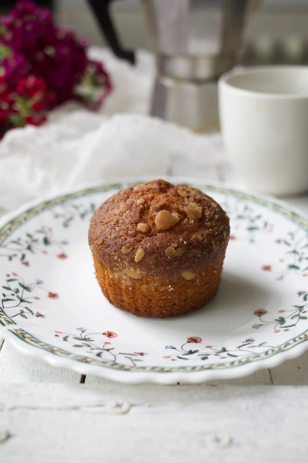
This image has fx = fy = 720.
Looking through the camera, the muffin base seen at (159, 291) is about 36.4 centimetres away.
